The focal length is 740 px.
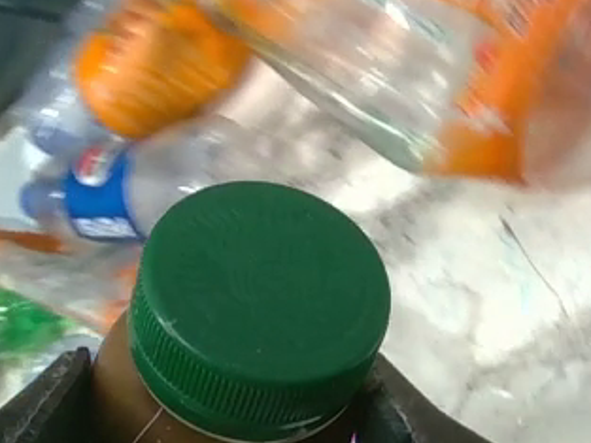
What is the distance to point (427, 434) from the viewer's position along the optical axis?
0.323 feet

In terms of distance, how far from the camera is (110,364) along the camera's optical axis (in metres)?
0.13

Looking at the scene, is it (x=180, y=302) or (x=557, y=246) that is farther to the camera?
(x=557, y=246)

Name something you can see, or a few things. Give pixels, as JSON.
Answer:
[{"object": "clear bottle", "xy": [219, 442]}]

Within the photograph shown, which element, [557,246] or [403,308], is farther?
[403,308]

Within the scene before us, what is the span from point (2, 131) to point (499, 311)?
47.6 cm

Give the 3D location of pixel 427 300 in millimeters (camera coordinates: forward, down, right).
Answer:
(302, 33, 53)

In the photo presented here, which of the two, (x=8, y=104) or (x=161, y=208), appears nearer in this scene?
(x=161, y=208)

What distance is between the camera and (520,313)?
273 millimetres

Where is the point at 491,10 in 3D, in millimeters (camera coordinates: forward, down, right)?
(244, -67, 62)

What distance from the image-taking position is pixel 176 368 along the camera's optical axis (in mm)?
106

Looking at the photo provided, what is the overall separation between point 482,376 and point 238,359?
0.20m

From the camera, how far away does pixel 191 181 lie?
336mm

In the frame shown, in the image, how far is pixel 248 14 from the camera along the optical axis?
0.977 feet

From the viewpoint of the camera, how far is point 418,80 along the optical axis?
0.26 meters

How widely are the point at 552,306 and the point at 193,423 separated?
0.19 metres

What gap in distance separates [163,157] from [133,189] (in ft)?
0.08

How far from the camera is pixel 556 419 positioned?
0.26m
